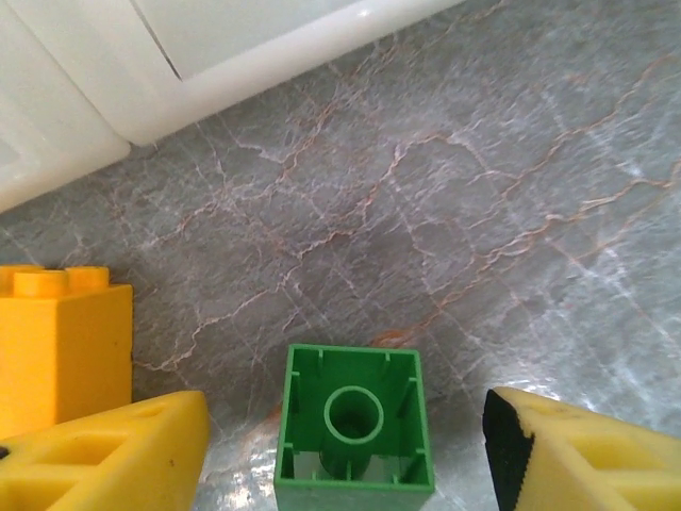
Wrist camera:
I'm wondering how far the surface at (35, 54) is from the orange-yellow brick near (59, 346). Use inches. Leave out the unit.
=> 2
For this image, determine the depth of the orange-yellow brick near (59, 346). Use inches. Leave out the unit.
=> 3
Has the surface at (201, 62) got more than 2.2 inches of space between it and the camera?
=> Yes.
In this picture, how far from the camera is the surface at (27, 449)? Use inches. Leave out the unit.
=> 3
